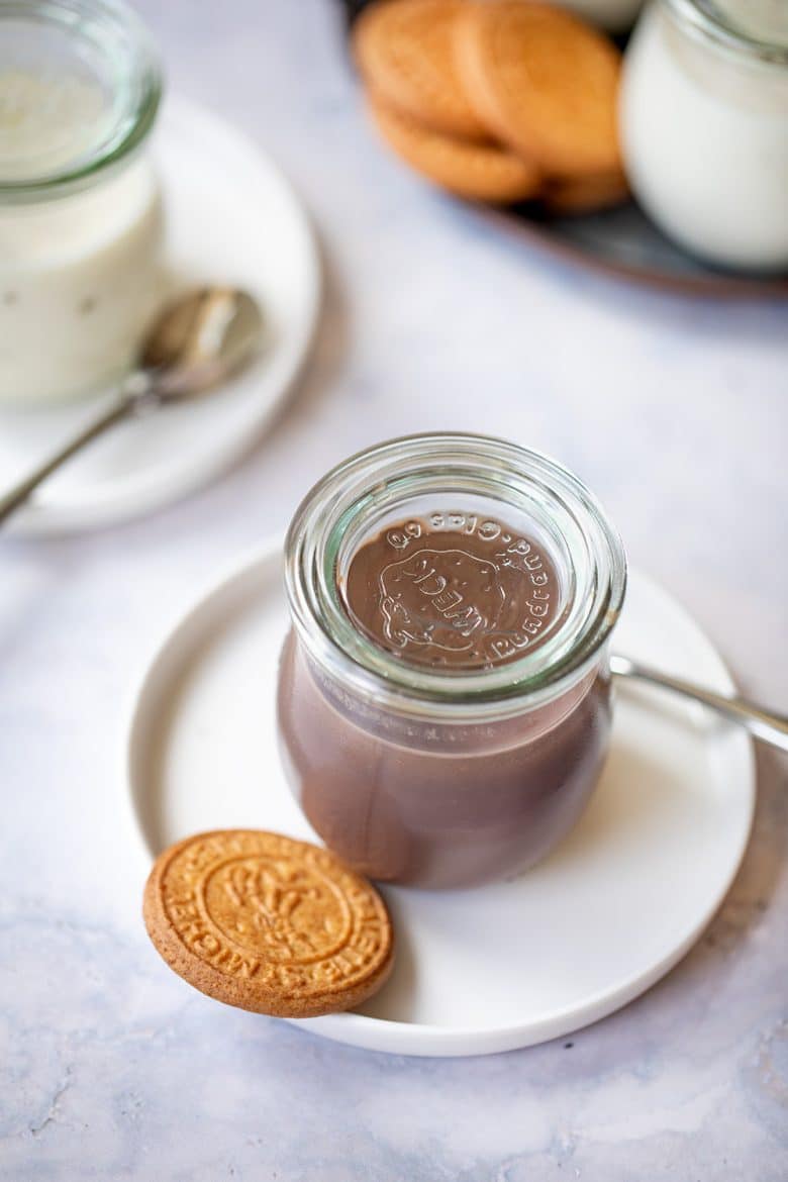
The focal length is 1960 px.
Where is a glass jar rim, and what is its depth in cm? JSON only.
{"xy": [493, 482], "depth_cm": 41.2}
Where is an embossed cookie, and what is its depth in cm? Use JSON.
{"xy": [269, 922], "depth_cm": 41.2}
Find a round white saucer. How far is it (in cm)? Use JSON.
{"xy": [487, 929], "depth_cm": 43.0}
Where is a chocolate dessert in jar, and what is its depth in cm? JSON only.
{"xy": [448, 658], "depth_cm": 38.9}
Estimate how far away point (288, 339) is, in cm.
54.8
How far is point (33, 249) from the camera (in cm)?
49.1
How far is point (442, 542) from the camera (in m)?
0.407
